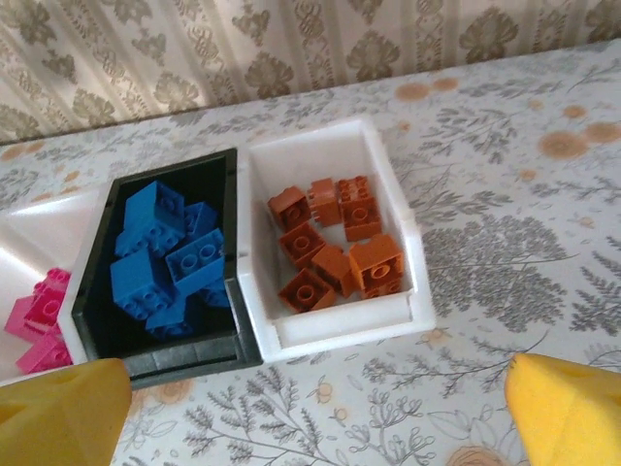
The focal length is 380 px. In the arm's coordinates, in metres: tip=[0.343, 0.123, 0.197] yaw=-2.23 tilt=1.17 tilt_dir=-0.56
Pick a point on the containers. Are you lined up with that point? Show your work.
Containers: pixel (340, 327)
Going straight down, the gripper lands: below the image
Error right in the image ≈ -0.015 m
Error up in the image ≈ 0.085 m
Image right, in the arm's axes = (cos(yaw), sin(yaw)) = (cos(-2.23), sin(-2.23)) = (-0.612, -0.790)
Image up, in the arm's axes = (-sin(yaw), cos(yaw)) = (0.790, -0.612)
Move = error right × image right + error up × image up = -0.015 × (-0.612, -0.790) + 0.085 × (0.790, -0.612) = (0.076, -0.040) m
New position = tip + move = (0.343, 0.123) + (0.076, -0.040) = (0.419, 0.083) m
Distance to move = √(0.076² + (-0.040)²) = 0.086 m
Lined up (within 0.02 m)? 0.086 ≥ 0.02, so no
